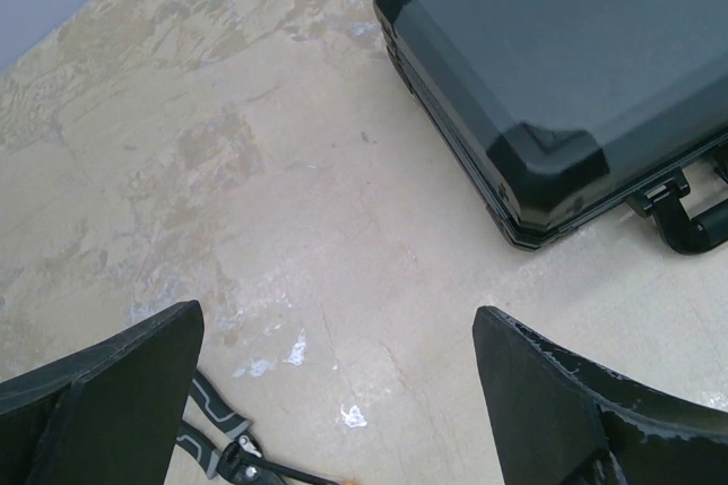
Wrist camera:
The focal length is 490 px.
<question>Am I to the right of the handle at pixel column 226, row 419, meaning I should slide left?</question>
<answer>Yes.</answer>
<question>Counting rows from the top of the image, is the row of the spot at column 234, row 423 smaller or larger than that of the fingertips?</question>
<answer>Larger.</answer>
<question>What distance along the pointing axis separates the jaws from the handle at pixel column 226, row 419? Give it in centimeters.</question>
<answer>7.1 cm.</answer>
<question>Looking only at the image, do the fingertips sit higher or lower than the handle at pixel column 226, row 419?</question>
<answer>Higher.</answer>
